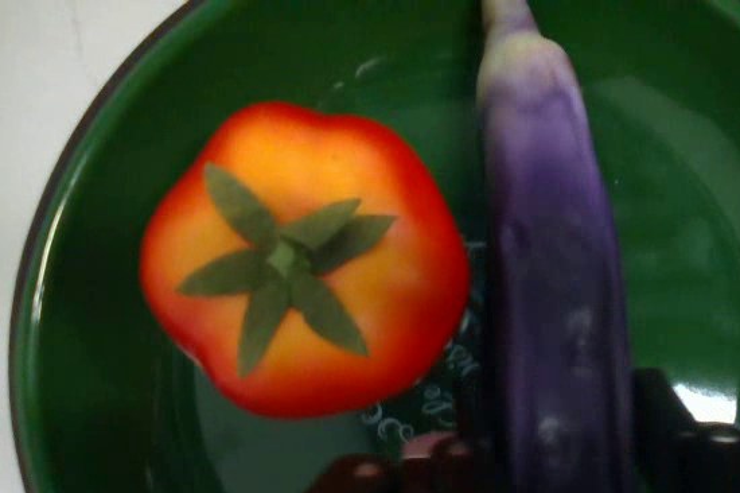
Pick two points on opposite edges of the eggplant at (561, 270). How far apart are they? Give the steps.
Real size ≈ 2.7 cm
Opposite edges: (491, 274), (619, 267)
Size in pixels = √((619 − 491)² + (274 − 267)²) = 128 px
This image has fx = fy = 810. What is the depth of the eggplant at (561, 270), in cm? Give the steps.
Distance = focal length × real size ÷ size in pixels = 810 × 2.7 ÷ 128 = 17.1 cm
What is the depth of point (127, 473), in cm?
21.2
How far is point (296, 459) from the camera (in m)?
0.216
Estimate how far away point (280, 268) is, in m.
0.168
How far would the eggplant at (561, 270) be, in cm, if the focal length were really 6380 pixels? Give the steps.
Distance = focal length × real size ÷ size in pixels = 6380 × 2.7 ÷ 128 = 134.6 cm
